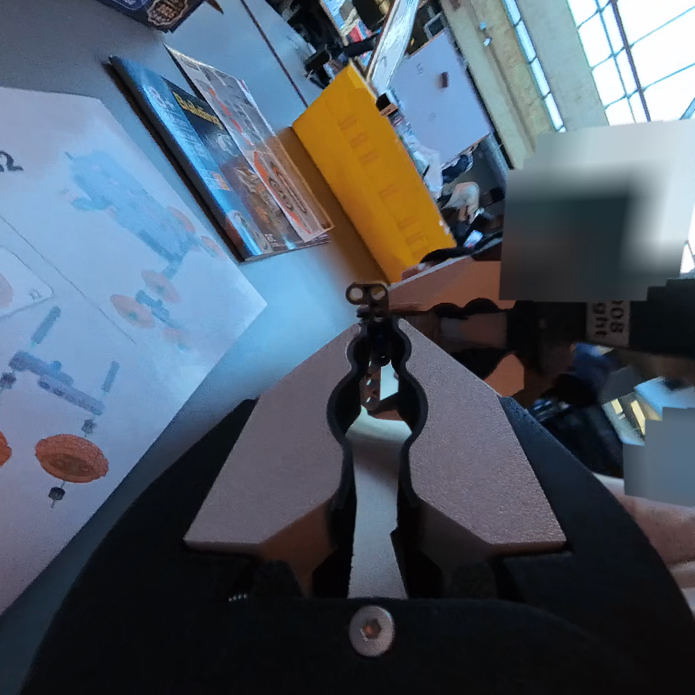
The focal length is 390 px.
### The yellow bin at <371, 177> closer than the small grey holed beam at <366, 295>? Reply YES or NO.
NO

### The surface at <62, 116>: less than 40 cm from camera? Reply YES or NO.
YES

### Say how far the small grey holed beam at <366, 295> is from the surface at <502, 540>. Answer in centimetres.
Roughly 9.5 cm.

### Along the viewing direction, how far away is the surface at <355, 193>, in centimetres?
Approximately 52.1 cm.

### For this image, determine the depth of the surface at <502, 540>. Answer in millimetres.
Roughly 61 mm from the viewpoint.

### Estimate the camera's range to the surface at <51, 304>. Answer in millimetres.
It's roughly 129 mm from the lens.

